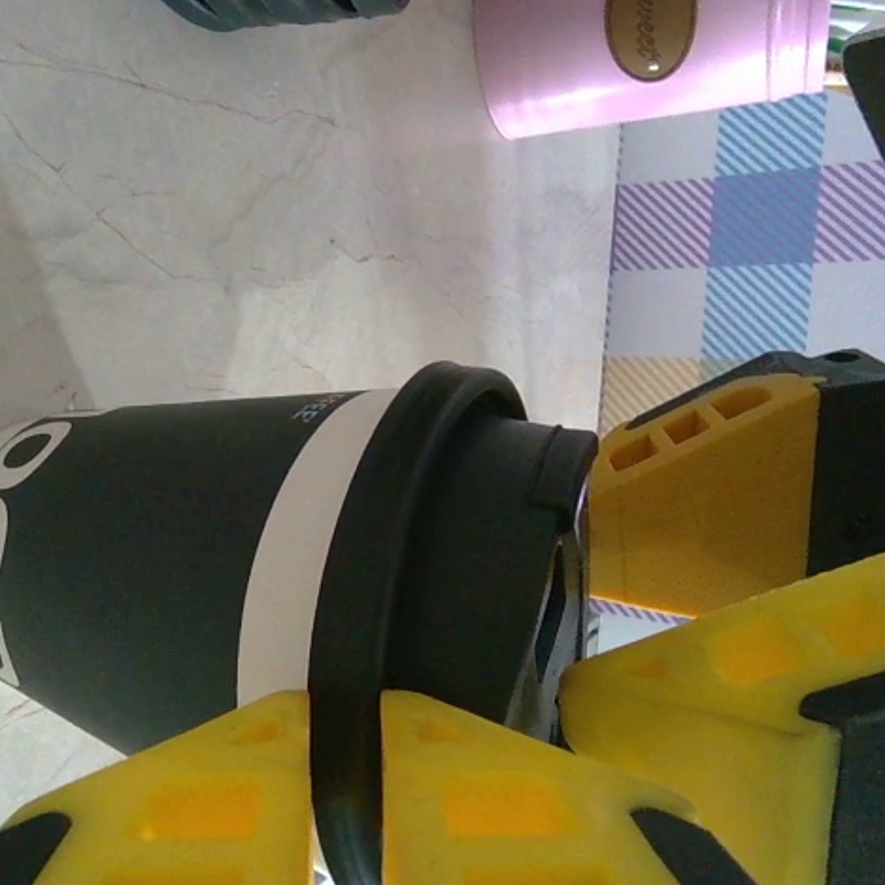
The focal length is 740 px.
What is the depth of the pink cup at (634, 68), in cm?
33.9
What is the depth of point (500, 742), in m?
0.075
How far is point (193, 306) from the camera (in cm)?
22.2
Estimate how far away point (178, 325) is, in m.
0.217
